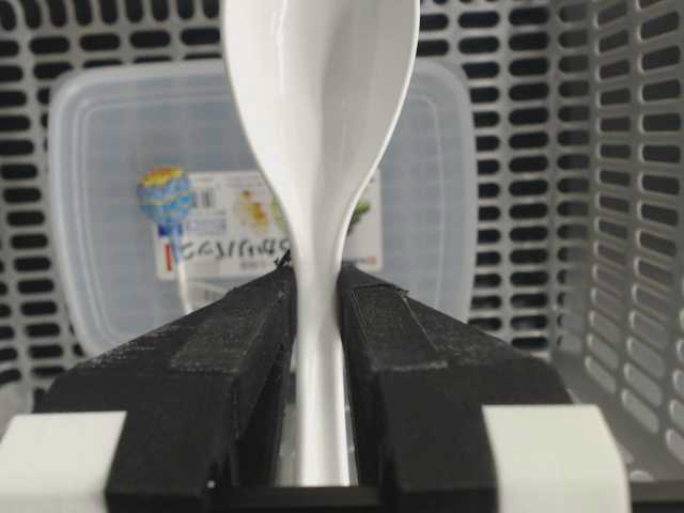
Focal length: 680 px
Give a pixel on the chinese spoon, and its distance along the optical axis in cm. Return JSON.
Answer: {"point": [322, 117], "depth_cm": 17}
Determine whether the surface at (51, 176) is located at a distance greater than 20 cm from the camera. Return JSON.
Answer: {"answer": true}
Find the lidded food box. Give the pixel, then the depth in cm. Return JSON.
Answer: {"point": [96, 192], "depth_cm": 34}
Could you check if the surface at (600, 289) is closer to the camera than 80 cm? Return JSON.
Answer: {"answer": true}
